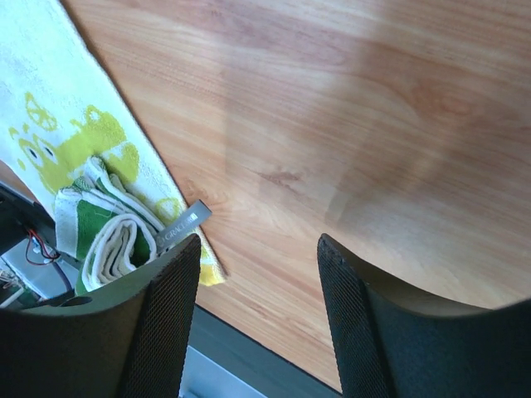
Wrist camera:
(1) How far left or right of the fingertips is the grey woven label?
Solution: left: 1.6 inches
(2) Could you estimate how far the towel located at <65, 115> is from the camera?
Solution: roughly 8.2 inches
(3) Could you tell me how far to the left or right the towel located at <65, 115> is from the fingers?
Solution: left: 5.1 inches
(4) what's the forward distance to the grey woven label from the fingertips along the tool axis
Solution: roughly 1.7 inches
